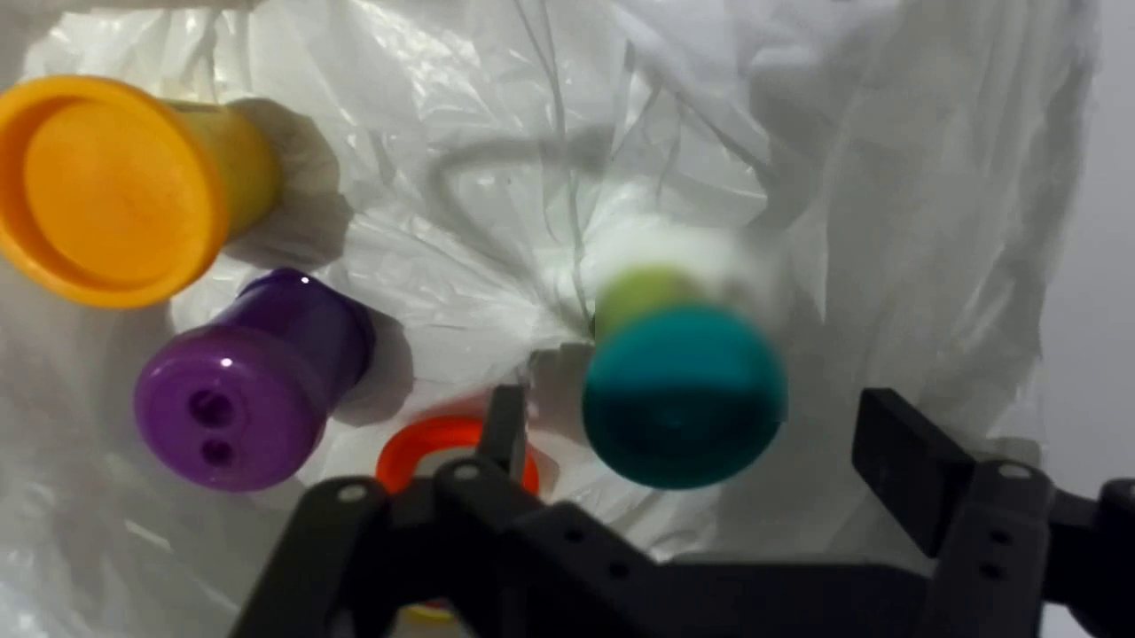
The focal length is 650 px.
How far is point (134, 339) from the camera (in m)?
0.204
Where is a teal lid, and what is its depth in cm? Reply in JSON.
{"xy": [687, 386], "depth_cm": 15.8}
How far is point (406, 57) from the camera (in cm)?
17.4
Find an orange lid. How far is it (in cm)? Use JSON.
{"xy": [112, 196], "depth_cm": 14.6}
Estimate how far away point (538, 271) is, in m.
0.198
